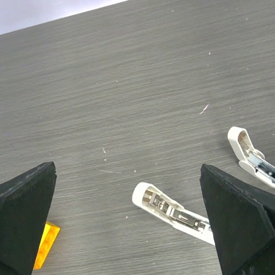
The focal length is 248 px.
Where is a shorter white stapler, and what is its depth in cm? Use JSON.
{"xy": [255, 157], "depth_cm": 35.3}
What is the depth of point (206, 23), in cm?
50.3
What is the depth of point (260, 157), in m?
0.35
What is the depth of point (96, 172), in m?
0.41
